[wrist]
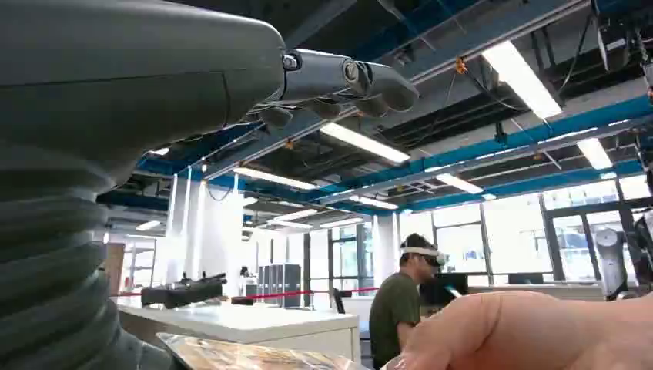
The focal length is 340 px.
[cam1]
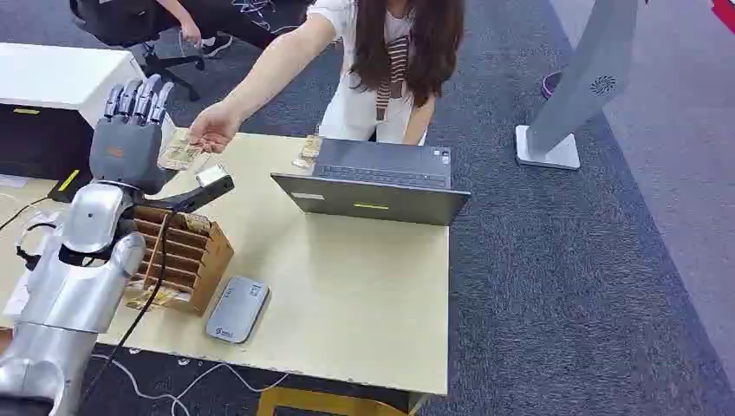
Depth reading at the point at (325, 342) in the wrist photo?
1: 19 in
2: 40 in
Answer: 1
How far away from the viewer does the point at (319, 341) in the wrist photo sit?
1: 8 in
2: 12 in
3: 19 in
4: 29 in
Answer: 3
